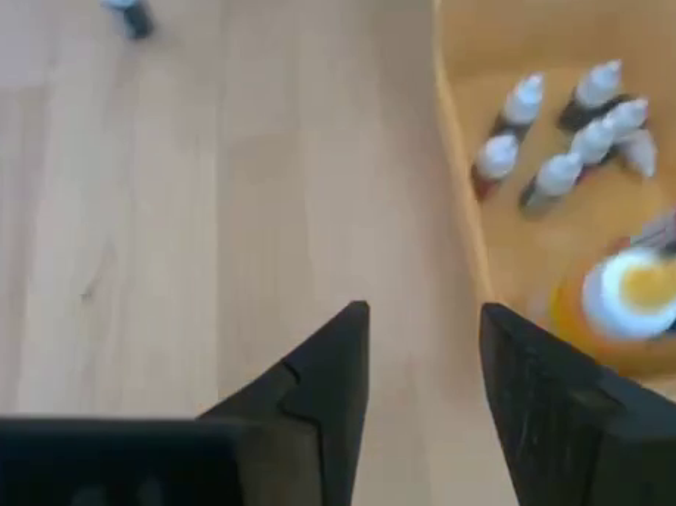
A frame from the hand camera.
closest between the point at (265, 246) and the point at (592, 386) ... the point at (592, 386)
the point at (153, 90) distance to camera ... 284 millimeters
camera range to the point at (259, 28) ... 296 millimeters
